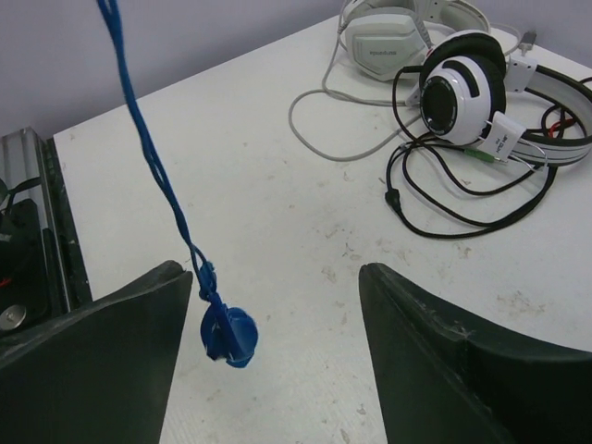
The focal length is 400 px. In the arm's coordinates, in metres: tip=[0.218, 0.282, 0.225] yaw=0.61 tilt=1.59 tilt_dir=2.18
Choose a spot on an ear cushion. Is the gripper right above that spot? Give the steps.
Ear cushion: pixel (475, 43)
Where the gripper would land: (321, 427)
Offset right in the image: about 0.209 m
Offset up in the image: about 0.366 m
Image right, in the arm's axes = (cos(yaw), sin(yaw)) = (cos(0.61), sin(0.61)) = (0.820, 0.573)
Image up, in the arm's axes = (-sin(yaw), cos(yaw)) = (-0.573, 0.820)
Move = offset right * image right + offset up * image up = 0.209 * (0.820, 0.573) + 0.366 * (-0.573, 0.820) = (-0.038, 0.420) m
Target = tip + move = (0.218, 0.282) + (-0.038, 0.420) = (0.180, 0.702) m
Distance to move = sqrt((-0.038)^2 + 0.420^2) = 0.422 m
Lined up (within 0.02 m)? 0.422 >= 0.02, so no
